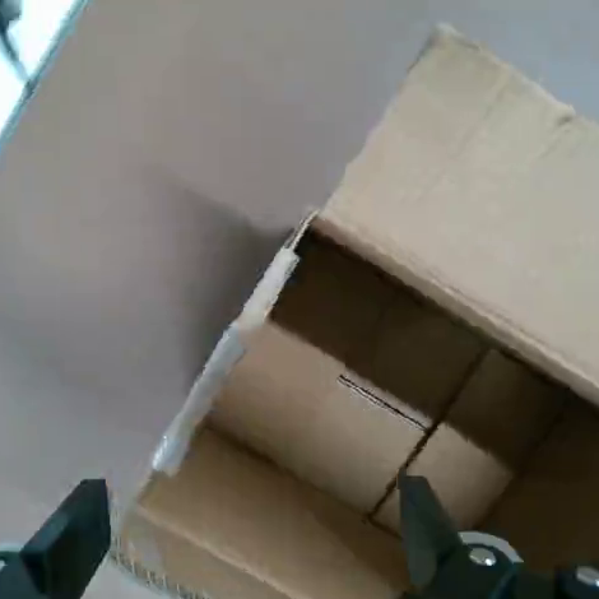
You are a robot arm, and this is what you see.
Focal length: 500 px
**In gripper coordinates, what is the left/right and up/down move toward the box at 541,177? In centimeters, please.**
Move 14.4 cm right and 11.1 cm up.

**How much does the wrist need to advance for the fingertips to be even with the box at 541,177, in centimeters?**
Close to 12.0 cm.

